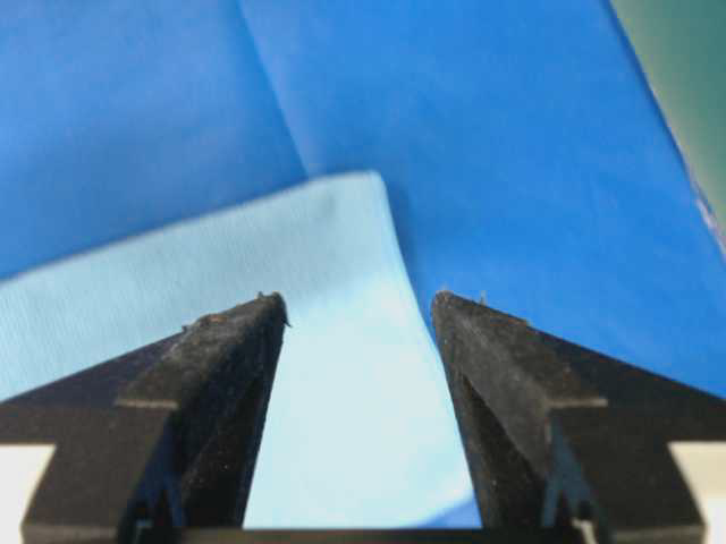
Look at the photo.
### What depth would a depth sensor at the camera report for point (31, 404)? Reply in plain English.
Point (31, 404) sits about 8.5 centimeters away.

### dist point (31, 404) to the towel @ (330, 227)? Reply in plain English.
23.4 centimeters or so.

### Depth check: which is nearer the camera, point (231, 400) or point (447, 149)? Reply in plain English.
Should be point (231, 400).

### Not the pixel distance, the real one: how far is point (437, 27) from point (447, 149)? Reply in plain English.
Looks like 6.5 centimeters.

### Estimate, in the real 3D scene, the distance from point (231, 400) to point (676, 377). Reply in plain English.
Estimated: 26.3 centimeters.

### Give the 3D distance separating point (548, 357) and point (111, 166). Reply in plain English.
~26.5 centimeters

